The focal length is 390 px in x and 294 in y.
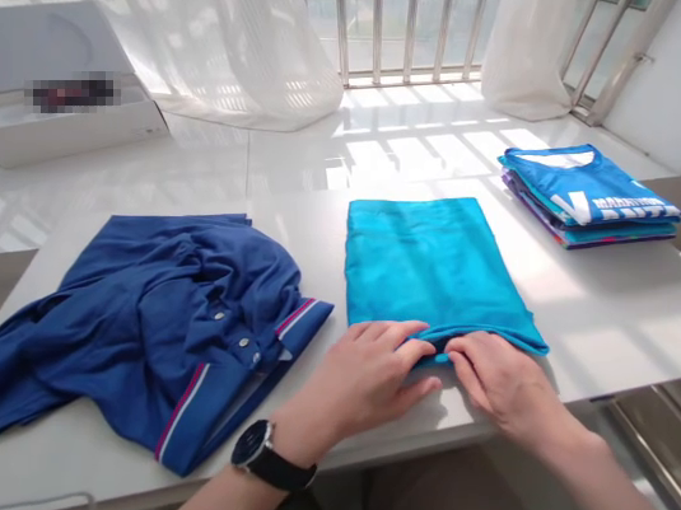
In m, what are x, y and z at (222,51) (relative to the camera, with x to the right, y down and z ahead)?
(-0.297, -0.653, 0.870)

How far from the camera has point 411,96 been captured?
1061mm

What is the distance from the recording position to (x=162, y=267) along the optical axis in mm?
548

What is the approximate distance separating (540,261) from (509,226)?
0.085 meters

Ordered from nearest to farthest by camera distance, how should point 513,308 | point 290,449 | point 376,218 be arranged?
point 290,449 < point 513,308 < point 376,218

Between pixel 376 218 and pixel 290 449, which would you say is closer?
pixel 290 449

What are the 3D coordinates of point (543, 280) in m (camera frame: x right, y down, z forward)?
(0.274, 0.045, 0.535)

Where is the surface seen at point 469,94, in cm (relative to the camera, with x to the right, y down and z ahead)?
(39.9, -64.1, 107.4)

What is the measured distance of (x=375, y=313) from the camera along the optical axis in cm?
50.4

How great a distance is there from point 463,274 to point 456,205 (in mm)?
161

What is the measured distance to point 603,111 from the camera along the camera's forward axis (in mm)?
871

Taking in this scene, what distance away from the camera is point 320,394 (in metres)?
0.384

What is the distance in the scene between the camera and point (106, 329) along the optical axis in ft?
1.642

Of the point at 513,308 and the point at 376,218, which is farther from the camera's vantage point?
the point at 376,218

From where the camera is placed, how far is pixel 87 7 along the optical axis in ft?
2.701

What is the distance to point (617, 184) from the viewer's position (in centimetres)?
52.3

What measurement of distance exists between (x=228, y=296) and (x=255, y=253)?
0.074 metres

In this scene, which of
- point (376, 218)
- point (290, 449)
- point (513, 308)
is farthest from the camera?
point (376, 218)

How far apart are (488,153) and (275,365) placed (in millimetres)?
725

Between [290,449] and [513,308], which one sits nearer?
[290,449]

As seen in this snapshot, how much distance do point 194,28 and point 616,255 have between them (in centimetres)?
108.1

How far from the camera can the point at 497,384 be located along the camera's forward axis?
395 mm

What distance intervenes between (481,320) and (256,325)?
25.5 centimetres
